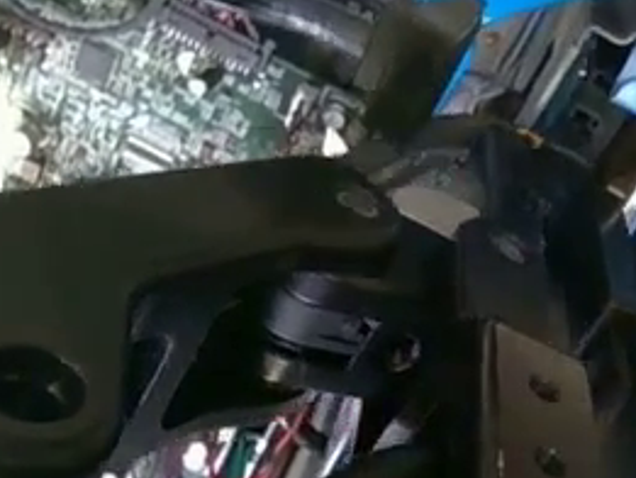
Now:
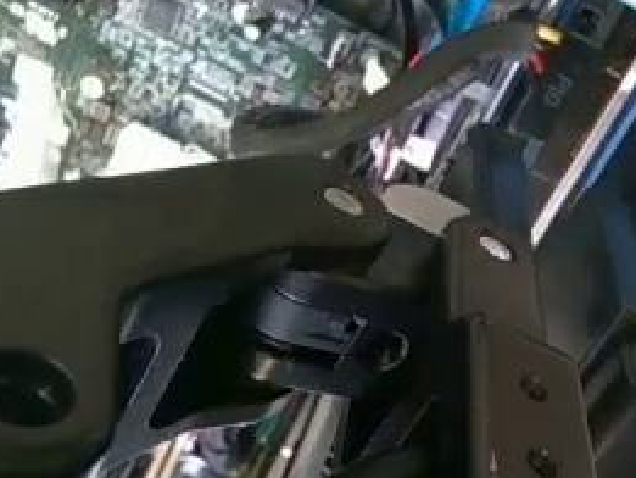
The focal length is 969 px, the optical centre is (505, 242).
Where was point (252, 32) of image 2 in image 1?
[198, 86]
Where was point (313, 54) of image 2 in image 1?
[269, 110]
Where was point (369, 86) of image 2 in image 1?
[329, 151]
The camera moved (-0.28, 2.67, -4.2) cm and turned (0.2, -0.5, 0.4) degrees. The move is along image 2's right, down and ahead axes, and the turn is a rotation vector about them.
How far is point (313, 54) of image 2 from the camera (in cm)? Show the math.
Same point in image 1: (269, 110)
Lens distortion: small
Without the rotation = (269, 110) rotated by (-0.2, 0.5, -0.4) degrees = (277, 115)
Parallax in y = 115 - 54 = 61 px
Pixels from centre = 115 - 242 = -127 px
Depth = (focal length * move down - pixels from centre * move ahead) / parallax = (969 * 2.67 - (-127) * (-4.2)) / 61 = (2587.23 - 533.4) / 61 = 2053.83 / 61 = 33.7 cm
